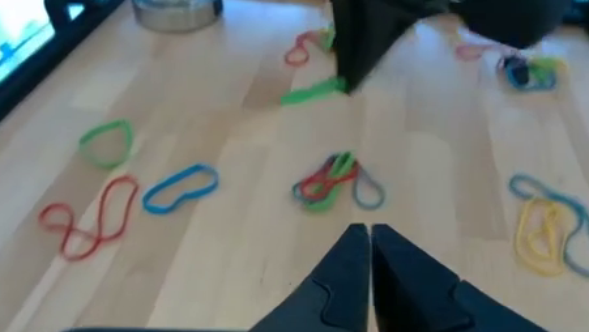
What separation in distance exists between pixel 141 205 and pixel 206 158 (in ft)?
0.258

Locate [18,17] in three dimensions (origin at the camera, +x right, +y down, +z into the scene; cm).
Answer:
(-150.7, -81.2, 238.0)

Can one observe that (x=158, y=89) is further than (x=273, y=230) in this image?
Yes

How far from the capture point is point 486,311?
0.200ft

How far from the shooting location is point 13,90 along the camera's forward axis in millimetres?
482

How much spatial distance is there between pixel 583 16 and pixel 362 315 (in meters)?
0.776

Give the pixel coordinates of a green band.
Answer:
[315,92]

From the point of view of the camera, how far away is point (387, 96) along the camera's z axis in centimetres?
51.2

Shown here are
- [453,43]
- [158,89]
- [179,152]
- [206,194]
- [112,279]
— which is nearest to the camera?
[112,279]

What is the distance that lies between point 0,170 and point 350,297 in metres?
0.454

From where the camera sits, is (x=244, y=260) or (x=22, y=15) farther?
(x=22, y=15)

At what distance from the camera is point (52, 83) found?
513mm

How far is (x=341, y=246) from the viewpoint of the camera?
88 millimetres

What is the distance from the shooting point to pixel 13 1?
250.1 cm

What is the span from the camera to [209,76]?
1.741ft

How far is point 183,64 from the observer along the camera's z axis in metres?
0.545

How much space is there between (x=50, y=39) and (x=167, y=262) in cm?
37.3

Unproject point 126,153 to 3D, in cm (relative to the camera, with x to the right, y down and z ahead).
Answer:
(-16.9, -1.2, 43.5)
